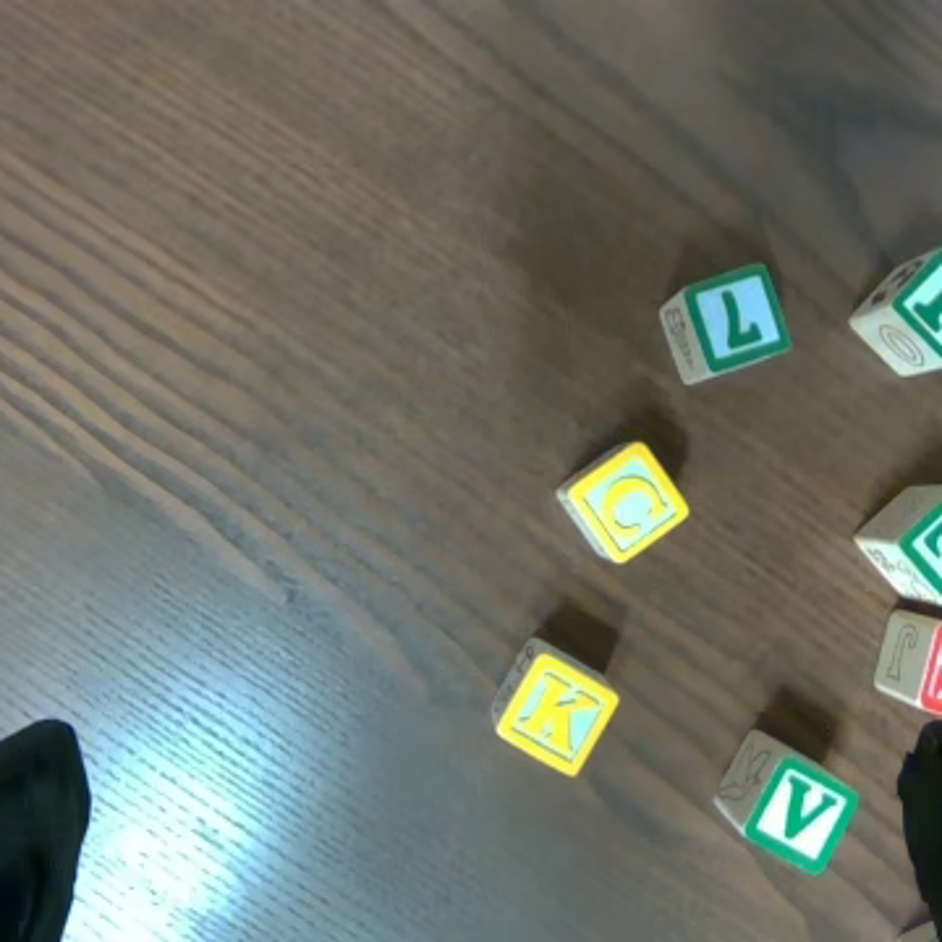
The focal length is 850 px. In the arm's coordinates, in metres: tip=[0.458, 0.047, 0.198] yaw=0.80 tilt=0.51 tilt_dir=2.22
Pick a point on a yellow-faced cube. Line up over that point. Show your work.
Yellow-faced cube: pixel (624, 501)
Going straight down, the gripper lands at: (435, 597)
Offset right in the picture ≈ 0.058 m
Offset up in the picture ≈ 0.035 m
Picture right, in the arm's axes = (cos(yaw), sin(yaw)) = (cos(0.80), sin(0.80)) = (0.697, 0.717)
Picture up, in the arm's axes = (-sin(yaw), cos(yaw)) = (-0.717, 0.697)
Move = offset right × picture right + offset up × picture up = 0.058 × (0.697, 0.717) + 0.035 × (-0.717, 0.697) = (0.015, 0.066) m
Goal = tip + move = (0.458, 0.047) + (0.015, 0.066) = (0.473, 0.113) m
Length of the move = √(0.015² + 0.066²) = 0.068 m
Lined up before moving (within 0.02 m)? 0.068 ≥ 0.02, so no
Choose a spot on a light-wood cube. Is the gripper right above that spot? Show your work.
Light-wood cube: pixel (932, 310)
Going straight down, the gripper lands at: (435, 597)
Offset right in the picture ≈ 0.164 m
Offset up in the picture ≈ 0.099 m
Picture right, in the arm's axes = (cos(yaw), sin(yaw)) = (cos(0.80), sin(0.80)) = (0.697, 0.717)
Picture up, in the arm's axes = (-sin(yaw), cos(yaw)) = (-0.717, 0.697)
Move = offset right × picture right + offset up × picture up = 0.164 × (0.697, 0.717) + 0.099 × (-0.717, 0.697) = (0.043, 0.187) m
Goal = tip + move = (0.458, 0.047) + (0.043, 0.187) = (0.501, 0.234) m
Length of the move = √(0.043² + 0.187²) = 0.192 m
Lined up (within 0.02 m)? 0.192 ≥ 0.02, so no
